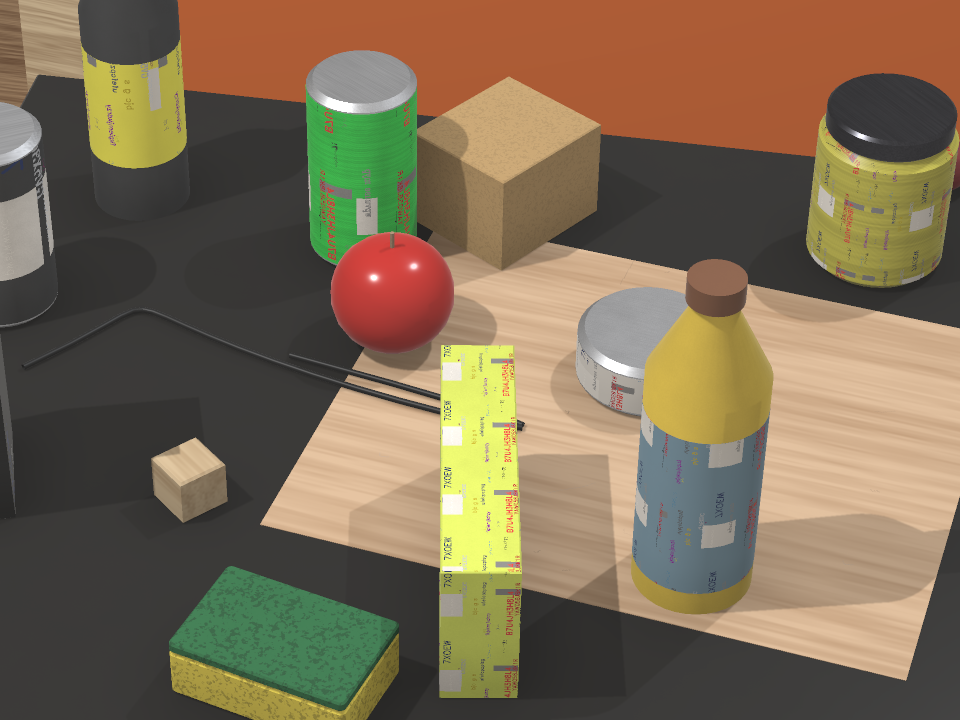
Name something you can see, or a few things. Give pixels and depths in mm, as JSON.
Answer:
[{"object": "jar", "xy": [883, 180], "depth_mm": 1574}, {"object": "bottle", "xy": [702, 450], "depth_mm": 1335}]

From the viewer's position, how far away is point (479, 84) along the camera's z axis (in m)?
1.912

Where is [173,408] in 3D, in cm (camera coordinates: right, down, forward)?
(-17.6, 2.8, 153.2)

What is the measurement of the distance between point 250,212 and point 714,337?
459 millimetres

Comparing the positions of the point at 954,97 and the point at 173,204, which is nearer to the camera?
the point at 173,204

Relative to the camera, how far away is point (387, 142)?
1577 millimetres

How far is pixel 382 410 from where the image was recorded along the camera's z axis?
1533 mm

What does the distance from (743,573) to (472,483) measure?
0.523ft

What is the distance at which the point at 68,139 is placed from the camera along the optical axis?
5.715 ft

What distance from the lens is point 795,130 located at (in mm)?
1892

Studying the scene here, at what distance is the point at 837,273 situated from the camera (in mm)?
1628

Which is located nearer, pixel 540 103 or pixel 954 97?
pixel 540 103

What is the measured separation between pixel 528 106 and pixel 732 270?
0.378 metres

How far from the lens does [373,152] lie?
5.175 feet

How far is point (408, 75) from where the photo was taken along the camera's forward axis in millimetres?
1584

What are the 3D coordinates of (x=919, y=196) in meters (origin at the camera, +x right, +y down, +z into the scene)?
(0.260, -0.097, 1.584)

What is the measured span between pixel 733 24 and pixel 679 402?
0.587 metres

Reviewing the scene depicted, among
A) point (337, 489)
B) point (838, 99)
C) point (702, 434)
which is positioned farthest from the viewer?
point (838, 99)
